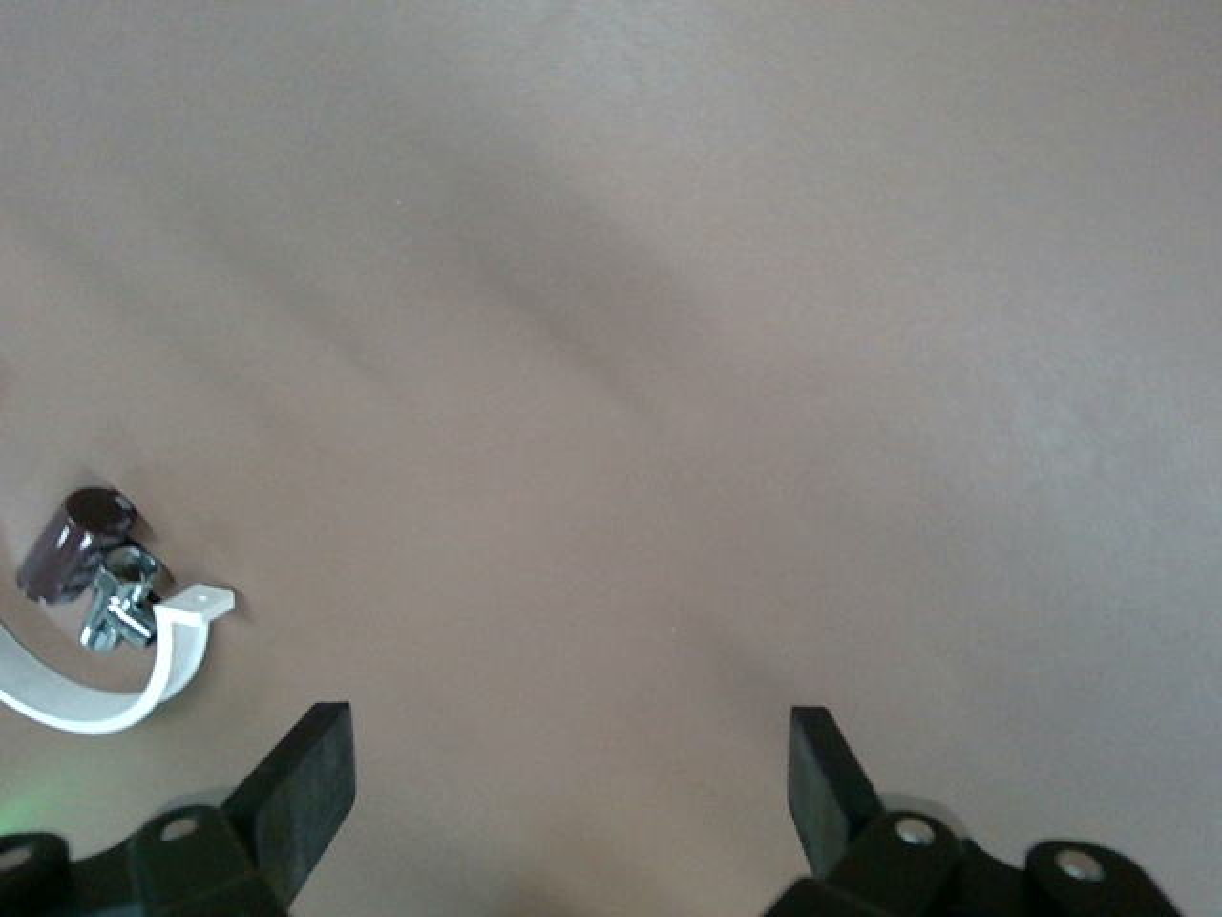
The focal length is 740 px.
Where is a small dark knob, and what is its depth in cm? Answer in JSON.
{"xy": [75, 533], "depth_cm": 33.8}
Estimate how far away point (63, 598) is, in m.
0.360
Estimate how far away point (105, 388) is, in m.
0.342
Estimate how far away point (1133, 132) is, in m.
0.223
